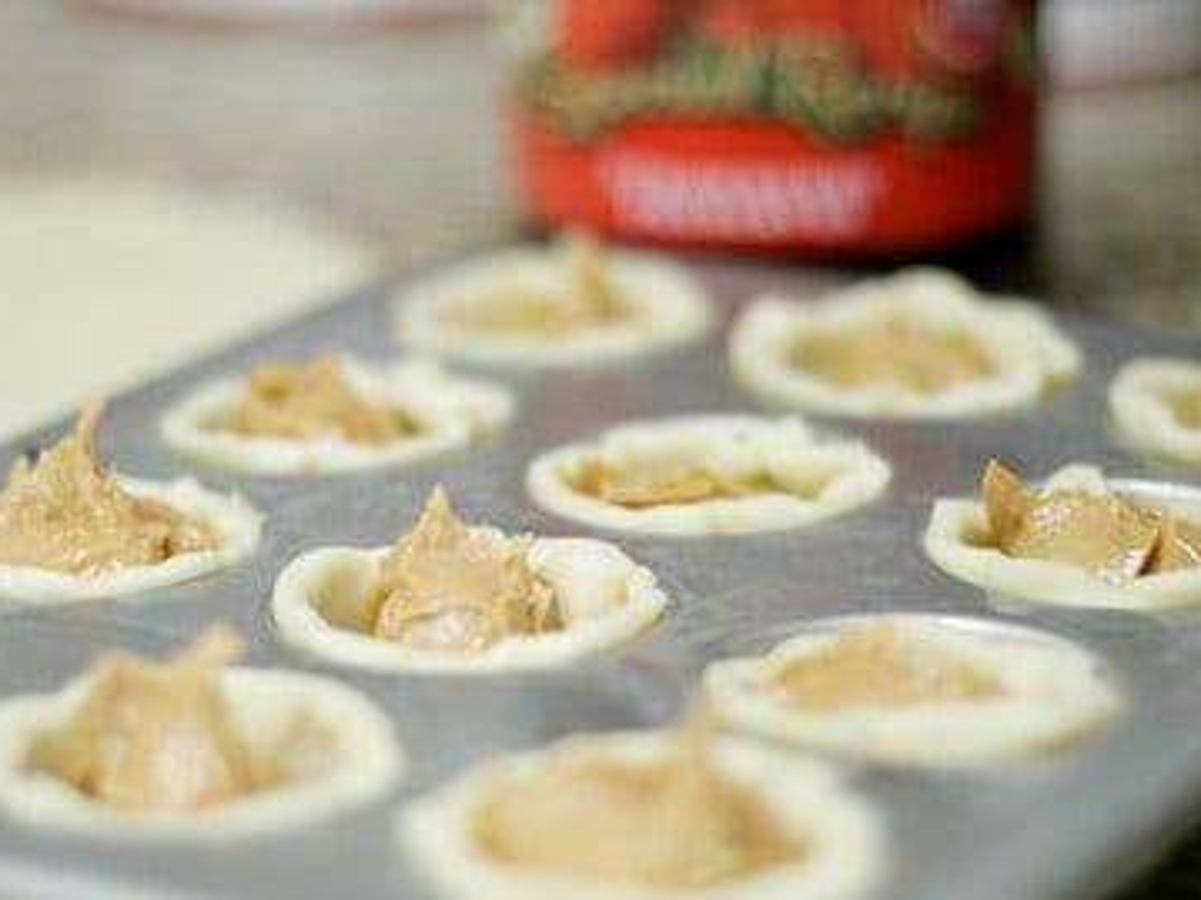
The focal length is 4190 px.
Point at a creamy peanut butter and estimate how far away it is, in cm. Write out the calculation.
Pixel: (637, 818)
Opposite edges: (476, 818), (801, 841)
Span in the image = √((801 - 476)² + (841 - 818)²) = 326 px
Actual span ≈ 3.6 cm
Depth = focal length · actual span / span in the image = 4190 · 3.6 / 326 = 46.3 cm
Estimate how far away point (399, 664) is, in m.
0.53
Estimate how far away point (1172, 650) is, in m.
0.53
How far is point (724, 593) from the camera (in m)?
0.56
